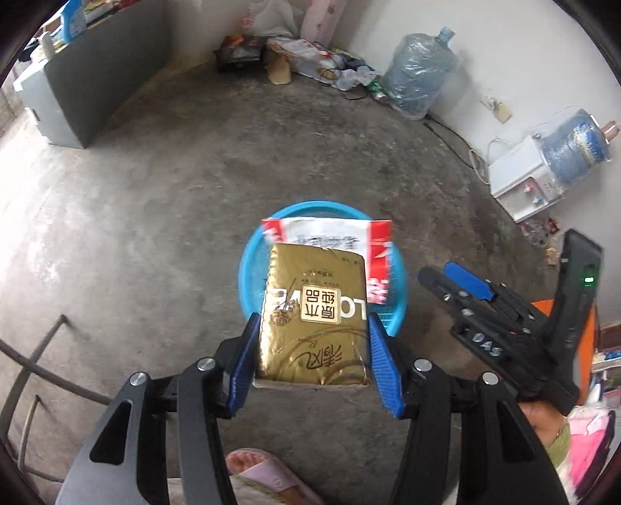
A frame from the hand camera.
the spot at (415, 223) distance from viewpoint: 69 cm
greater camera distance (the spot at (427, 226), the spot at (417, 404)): the spot at (427, 226)
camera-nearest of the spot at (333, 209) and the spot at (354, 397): the spot at (333, 209)
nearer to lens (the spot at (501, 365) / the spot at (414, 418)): the spot at (414, 418)
